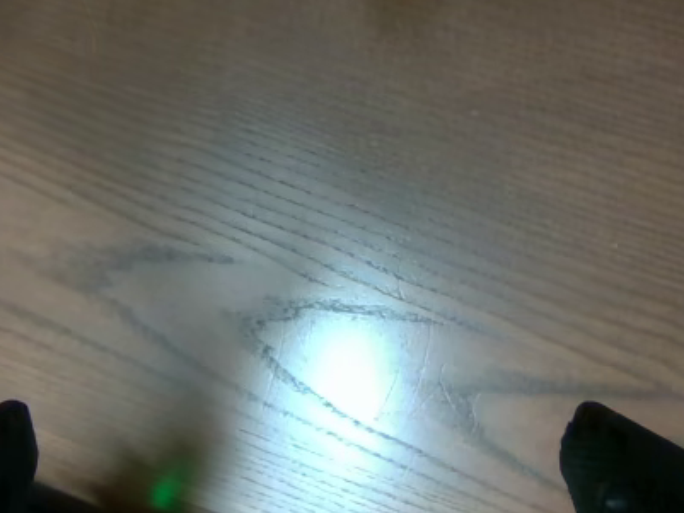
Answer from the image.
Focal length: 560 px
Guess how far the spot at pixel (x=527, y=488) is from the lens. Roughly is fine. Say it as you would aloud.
thirty centimetres
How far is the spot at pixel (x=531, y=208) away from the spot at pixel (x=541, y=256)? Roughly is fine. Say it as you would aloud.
two centimetres
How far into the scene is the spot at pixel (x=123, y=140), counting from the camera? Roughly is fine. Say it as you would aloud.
twenty-six centimetres
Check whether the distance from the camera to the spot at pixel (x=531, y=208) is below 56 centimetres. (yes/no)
yes
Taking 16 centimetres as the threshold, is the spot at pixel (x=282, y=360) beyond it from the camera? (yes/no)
yes
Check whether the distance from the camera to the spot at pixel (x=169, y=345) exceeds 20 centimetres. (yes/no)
yes
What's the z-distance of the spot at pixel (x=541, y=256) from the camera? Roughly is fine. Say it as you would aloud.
twenty-six centimetres
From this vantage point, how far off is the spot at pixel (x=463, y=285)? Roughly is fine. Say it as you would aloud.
twenty-seven centimetres
